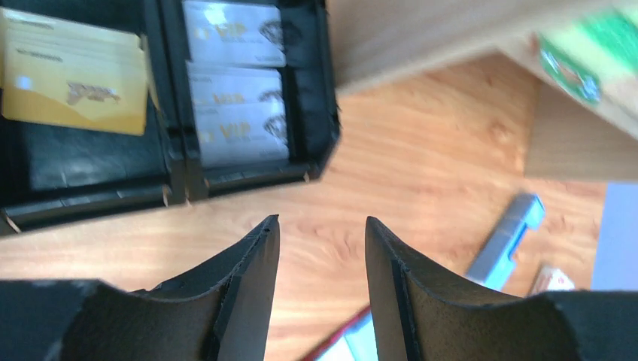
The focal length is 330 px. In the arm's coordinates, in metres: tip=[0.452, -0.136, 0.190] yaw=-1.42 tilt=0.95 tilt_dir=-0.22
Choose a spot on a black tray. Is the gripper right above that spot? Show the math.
Black tray: pixel (80, 174)
Going straight down, the gripper lands at: (235, 196)
Error right in the picture ≈ -0.120 m
Error up in the picture ≈ 0.019 m
Picture right, in the arm's axes = (cos(yaw), sin(yaw)) = (cos(-1.42), sin(-1.42)) = (0.150, -0.989)
Picture up, in the arm's axes = (-sin(yaw), cos(yaw)) = (0.989, 0.150)
Move = error right · picture right + error up · picture up = -0.120 · (0.150, -0.989) + 0.019 · (0.989, 0.150) = (0.001, 0.122) m
Target = tip + move = (0.452, -0.136) + (0.001, 0.122) = (0.453, -0.014) m
Distance to move = √(0.001² + 0.122²) = 0.122 m
Lined up (within 0.02 m)? 0.122 ≥ 0.02, so no
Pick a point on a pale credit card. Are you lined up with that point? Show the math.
Pale credit card: pixel (233, 30)
Going straight down, the gripper lands at: (235, 196)
Error right in the picture ≈ -0.005 m
Error up in the picture ≈ 0.152 m
Picture right, in the arm's axes = (cos(yaw), sin(yaw)) = (cos(-1.42), sin(-1.42)) = (0.150, -0.989)
Picture up, in the arm's axes = (-sin(yaw), cos(yaw)) = (0.989, 0.150)
Move = error right · picture right + error up · picture up = -0.005 · (0.150, -0.989) + 0.152 · (0.989, 0.150) = (0.150, 0.028) m
Target = tip + move = (0.452, -0.136) + (0.150, 0.028) = (0.602, -0.108) m
Distance to move = √(0.150² + 0.028²) = 0.153 m
Lined up (within 0.02 m)? 0.153 ≥ 0.02, so no
